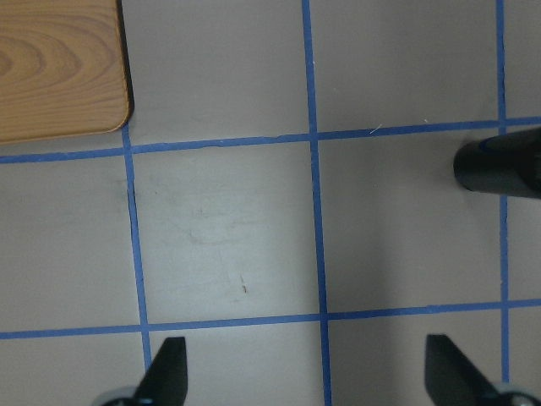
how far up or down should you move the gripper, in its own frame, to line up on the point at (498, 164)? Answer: Up 2.9 inches
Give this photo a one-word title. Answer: Grid
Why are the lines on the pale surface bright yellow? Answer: They're blue, not yellow.
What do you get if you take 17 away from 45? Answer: 28
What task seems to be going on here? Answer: The gripper is open and holding nothing, perhaps about to reach for something, but the exact task isn't clear.
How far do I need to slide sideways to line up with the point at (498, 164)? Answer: Right 8.7 inches
